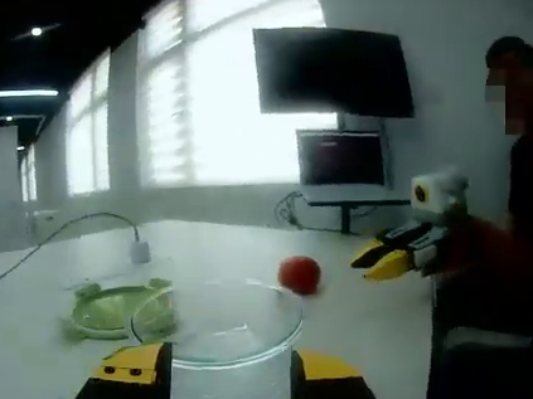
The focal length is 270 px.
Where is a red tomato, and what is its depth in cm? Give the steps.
Pixel: (298, 273)
Opposite edges: (278, 270), (319, 280)
Size in the image = √((319 - 278)² + (280 - 270)²) = 42 px
Actual size ≈ 6.7 cm
Depth = focal length × actual size / size in the image = 270 × 6.7 / 42 = 43.1 cm
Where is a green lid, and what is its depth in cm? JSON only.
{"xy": [115, 309], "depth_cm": 37.6}
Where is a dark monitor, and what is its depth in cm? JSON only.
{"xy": [333, 72], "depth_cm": 82.1}
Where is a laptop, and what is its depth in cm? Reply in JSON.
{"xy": [338, 164], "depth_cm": 96.2}
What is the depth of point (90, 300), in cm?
39.2
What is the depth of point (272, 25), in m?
1.285
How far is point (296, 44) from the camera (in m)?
0.811
